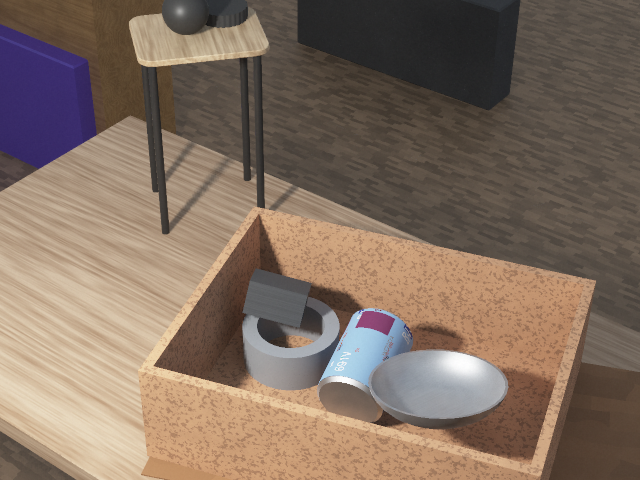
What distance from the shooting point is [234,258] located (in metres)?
1.358

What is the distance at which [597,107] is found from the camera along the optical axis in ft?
10.307

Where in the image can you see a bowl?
(438, 388)

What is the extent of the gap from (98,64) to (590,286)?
158.3 cm

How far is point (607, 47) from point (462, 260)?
223.8 centimetres

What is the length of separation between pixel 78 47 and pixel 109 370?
55.66 inches

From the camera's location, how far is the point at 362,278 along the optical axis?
1.409 m

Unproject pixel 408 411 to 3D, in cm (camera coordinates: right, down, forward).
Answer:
(9.0, 17.4, 123.2)

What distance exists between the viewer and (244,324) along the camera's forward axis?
4.441ft

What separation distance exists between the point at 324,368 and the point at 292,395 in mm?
46

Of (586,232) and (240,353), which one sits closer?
(240,353)

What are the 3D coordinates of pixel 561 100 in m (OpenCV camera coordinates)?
(0.632, -0.365, 3.169)

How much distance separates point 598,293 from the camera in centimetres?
252.7

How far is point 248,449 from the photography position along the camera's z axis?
3.941 ft

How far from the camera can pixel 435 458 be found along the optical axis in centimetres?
111.7

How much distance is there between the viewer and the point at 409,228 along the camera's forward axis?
2706mm

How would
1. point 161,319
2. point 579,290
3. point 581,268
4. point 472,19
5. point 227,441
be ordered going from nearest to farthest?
point 227,441
point 579,290
point 161,319
point 581,268
point 472,19

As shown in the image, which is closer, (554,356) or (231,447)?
(231,447)
